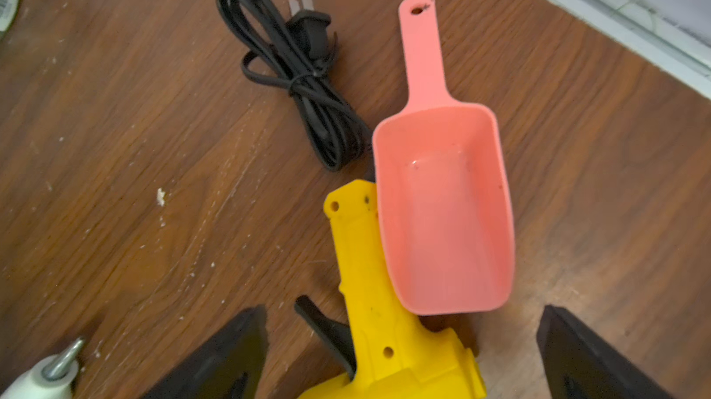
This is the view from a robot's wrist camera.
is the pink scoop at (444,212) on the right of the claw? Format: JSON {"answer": true}
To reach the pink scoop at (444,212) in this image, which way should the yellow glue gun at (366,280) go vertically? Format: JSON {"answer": "up"}
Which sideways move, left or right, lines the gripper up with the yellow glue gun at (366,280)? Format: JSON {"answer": "left"}
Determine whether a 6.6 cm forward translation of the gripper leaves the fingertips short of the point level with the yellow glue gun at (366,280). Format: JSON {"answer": false}
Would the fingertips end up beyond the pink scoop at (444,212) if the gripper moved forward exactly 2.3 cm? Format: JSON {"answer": false}
